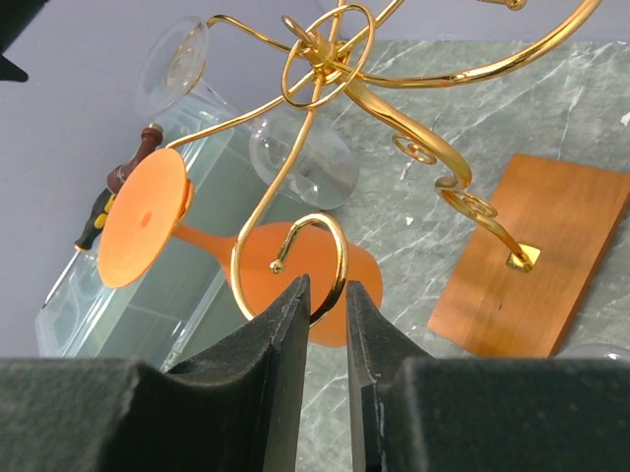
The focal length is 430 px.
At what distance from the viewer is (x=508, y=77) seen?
0.514m

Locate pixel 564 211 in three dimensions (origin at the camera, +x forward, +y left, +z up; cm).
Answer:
(39.4, -24.1, 2.3)

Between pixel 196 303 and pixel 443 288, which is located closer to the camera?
pixel 443 288

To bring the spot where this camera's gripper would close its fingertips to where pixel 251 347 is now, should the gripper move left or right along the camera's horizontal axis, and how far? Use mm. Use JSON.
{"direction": "left", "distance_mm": 17}

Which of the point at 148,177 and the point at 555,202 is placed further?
the point at 555,202

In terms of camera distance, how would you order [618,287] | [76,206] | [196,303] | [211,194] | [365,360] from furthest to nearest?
[76,206] > [196,303] > [211,194] > [618,287] > [365,360]

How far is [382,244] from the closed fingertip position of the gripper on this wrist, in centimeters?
40.9

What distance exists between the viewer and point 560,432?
2.9 cm

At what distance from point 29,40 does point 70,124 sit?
10.6 cm

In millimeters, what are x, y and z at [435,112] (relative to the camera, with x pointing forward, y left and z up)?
(572, -165, 169)

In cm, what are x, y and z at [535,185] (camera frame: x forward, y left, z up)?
(42.3, -22.7, 5.2)

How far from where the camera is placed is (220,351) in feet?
0.280

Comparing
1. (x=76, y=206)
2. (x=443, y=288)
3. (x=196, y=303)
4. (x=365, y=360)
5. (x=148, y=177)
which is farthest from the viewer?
(x=76, y=206)

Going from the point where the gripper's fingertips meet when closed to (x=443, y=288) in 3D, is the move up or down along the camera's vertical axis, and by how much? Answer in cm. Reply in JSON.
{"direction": "down", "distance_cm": 4.1}

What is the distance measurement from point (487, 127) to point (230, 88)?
0.419 m

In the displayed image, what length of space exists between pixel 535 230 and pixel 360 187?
0.870ft

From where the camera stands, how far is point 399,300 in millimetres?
501

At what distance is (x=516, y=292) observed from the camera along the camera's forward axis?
1.298 feet

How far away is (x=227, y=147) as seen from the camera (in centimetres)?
51.6

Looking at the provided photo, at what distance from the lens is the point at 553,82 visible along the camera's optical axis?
471mm

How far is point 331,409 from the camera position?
50.8 centimetres

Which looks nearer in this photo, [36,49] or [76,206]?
[36,49]

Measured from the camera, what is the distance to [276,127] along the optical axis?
52.8cm

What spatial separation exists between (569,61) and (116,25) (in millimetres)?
580

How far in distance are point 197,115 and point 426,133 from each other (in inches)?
15.33

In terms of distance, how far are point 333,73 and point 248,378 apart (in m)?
0.176

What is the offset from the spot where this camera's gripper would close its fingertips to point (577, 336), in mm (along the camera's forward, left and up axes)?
(215, -230, -72)
